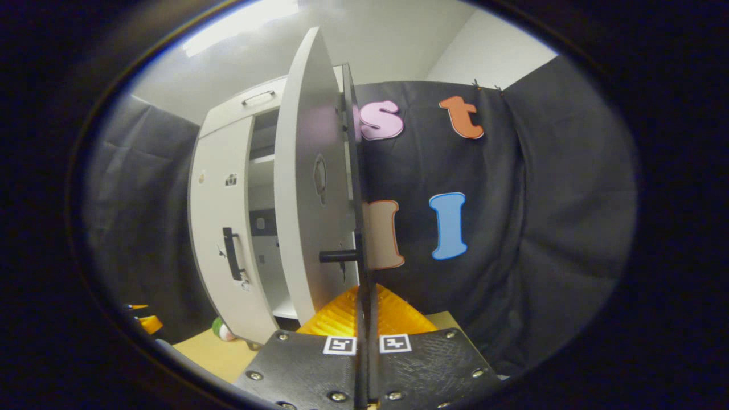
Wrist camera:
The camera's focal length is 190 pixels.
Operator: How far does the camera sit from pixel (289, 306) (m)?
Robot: Approximately 0.427 meters.
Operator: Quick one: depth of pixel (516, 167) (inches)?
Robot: Approximately 23.7 inches.
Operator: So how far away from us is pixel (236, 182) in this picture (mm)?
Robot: Approximately 365 millimeters.
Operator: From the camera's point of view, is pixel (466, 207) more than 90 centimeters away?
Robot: No.
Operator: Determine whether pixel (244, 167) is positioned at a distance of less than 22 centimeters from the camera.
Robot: No.
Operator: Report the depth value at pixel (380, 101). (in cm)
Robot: Approximately 72.7 centimeters.
